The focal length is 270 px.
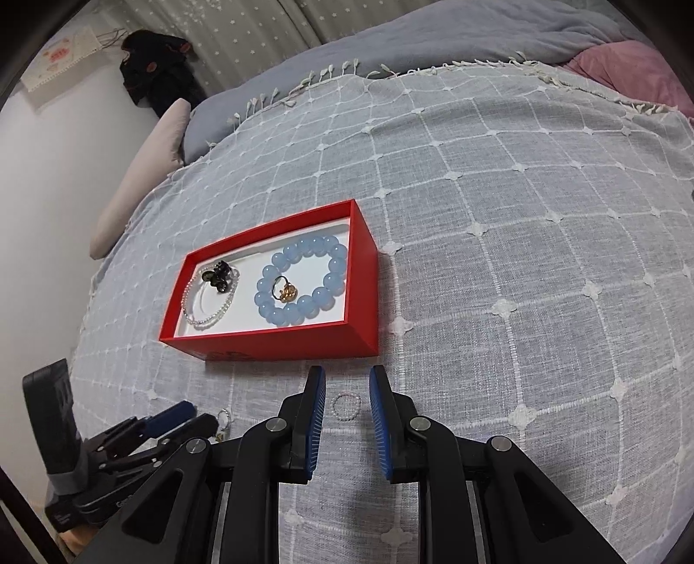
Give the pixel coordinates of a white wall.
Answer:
(53, 174)

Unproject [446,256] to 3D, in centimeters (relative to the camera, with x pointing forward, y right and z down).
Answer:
(18.6, 7.2, -3.6)

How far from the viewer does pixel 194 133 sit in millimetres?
623

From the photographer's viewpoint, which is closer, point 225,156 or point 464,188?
point 464,188

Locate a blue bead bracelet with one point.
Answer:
[304, 283]

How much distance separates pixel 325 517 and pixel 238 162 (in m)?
0.560

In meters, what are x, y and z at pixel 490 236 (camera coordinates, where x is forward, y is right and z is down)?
(0.178, 0.107, -0.052)

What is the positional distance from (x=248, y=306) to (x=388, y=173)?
7.47 inches

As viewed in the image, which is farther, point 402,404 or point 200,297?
point 200,297

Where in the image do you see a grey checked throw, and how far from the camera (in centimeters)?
(521, 261), 16.0 centimeters

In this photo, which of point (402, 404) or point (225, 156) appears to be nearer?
point (402, 404)

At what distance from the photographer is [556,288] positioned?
0.140 metres

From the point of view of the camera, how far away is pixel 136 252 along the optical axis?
497 mm

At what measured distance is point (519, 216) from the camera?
17.3 centimetres

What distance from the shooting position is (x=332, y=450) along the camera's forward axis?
0.155 meters

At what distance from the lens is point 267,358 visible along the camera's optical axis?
0.195 m

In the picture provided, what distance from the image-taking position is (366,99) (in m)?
0.385

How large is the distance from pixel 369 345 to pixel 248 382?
0.370 feet

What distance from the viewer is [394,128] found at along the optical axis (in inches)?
11.13

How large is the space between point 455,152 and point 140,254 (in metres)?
0.641

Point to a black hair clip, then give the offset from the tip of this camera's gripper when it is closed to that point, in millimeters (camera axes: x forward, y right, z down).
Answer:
(220, 276), offset (78, -109, -61)

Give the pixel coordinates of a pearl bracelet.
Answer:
[209, 319]

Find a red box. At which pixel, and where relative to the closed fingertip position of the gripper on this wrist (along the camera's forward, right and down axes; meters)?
[278,345], offset (0.037, -0.046, -0.011)
